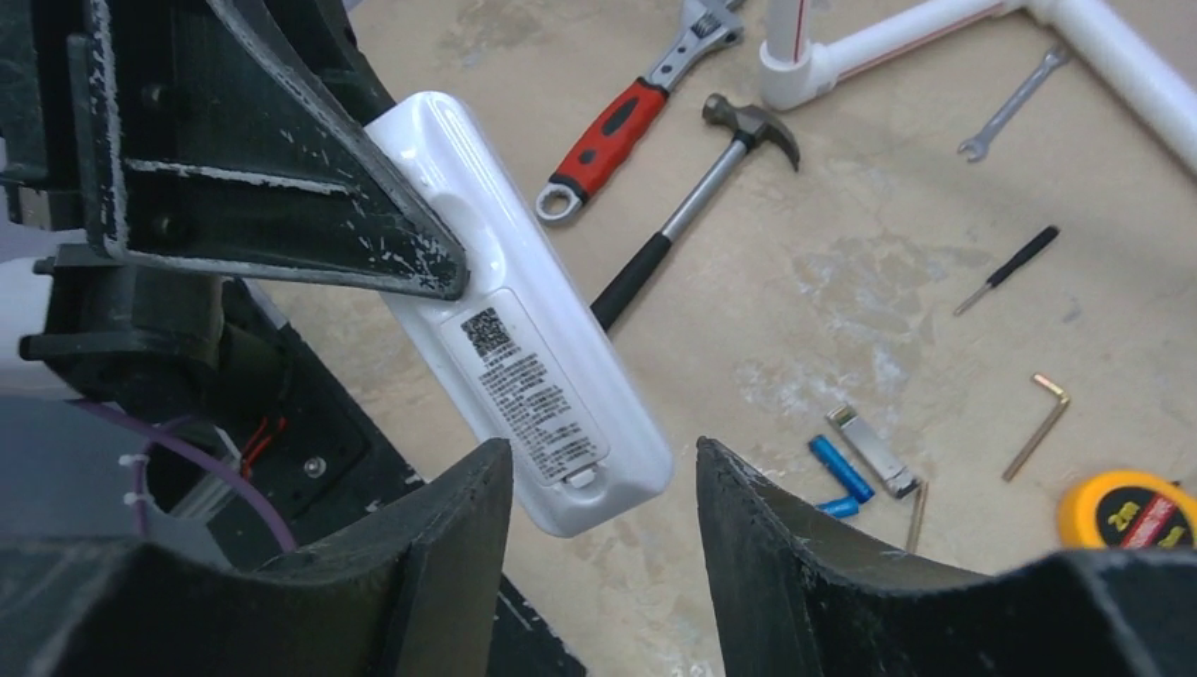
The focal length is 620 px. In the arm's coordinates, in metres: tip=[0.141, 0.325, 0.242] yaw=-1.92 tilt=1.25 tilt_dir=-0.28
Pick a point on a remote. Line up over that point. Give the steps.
Remote: pixel (522, 374)
Spot straight below the gripper: (627, 482)
Offset right in the image ≈ -0.024 m
Offset up in the image ≈ 0.026 m
Image right, in the arm's axes = (cos(yaw), sin(yaw)) = (cos(-1.92), sin(-1.92)) = (-0.342, -0.940)
Image up, in the arm's axes = (-sin(yaw), cos(yaw)) = (0.940, -0.342)
Move = offset right × image right + offset up × image up = -0.024 × (-0.342, -0.940) + 0.026 × (0.940, -0.342) = (0.033, 0.014) m
Target = tip + move = (0.141, 0.325) + (0.033, 0.014) = (0.174, 0.339) m
Distance to move = √(0.033² + 0.014²) = 0.036 m
Lined up already (within 0.02 m)? 0.036 ≥ 0.02, so no
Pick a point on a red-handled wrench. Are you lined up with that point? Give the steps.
Red-handled wrench: pixel (621, 134)
Spot straight below the gripper: (627, 482)
Offset right in the image ≈ -0.029 m
Offset up in the image ≈ 0.282 m
Image right, in the arm's axes = (cos(yaw), sin(yaw)) = (cos(-1.92), sin(-1.92)) = (-0.342, -0.940)
Image up, in the arm's axes = (-sin(yaw), cos(yaw)) = (0.940, -0.342)
Move = offset right × image right + offset up × image up = -0.029 × (-0.342, -0.940) + 0.282 × (0.940, -0.342) = (0.275, -0.069) m
Target = tip + move = (0.141, 0.325) + (0.275, -0.069) = (0.416, 0.256) m
Distance to move = √(0.275² + (-0.069)²) = 0.284 m
Lined up (within 0.02 m)? 0.284 ≥ 0.02, so no
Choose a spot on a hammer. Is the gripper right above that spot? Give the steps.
Hammer: pixel (706, 184)
Spot straight below the gripper: (627, 482)
Offset right in the image ≈ 0.027 m
Offset up in the image ≈ 0.232 m
Image right, in the arm's axes = (cos(yaw), sin(yaw)) = (cos(-1.92), sin(-1.92)) = (-0.342, -0.940)
Image up, in the arm's axes = (-sin(yaw), cos(yaw)) = (0.940, -0.342)
Move = offset right × image right + offset up × image up = 0.027 × (-0.342, -0.940) + 0.232 × (0.940, -0.342) = (0.209, -0.105) m
Target = tip + move = (0.141, 0.325) + (0.209, -0.105) = (0.350, 0.220) m
Distance to move = √(0.209² + (-0.105)²) = 0.234 m
Lined up (within 0.02 m)? 0.234 ≥ 0.02, so no
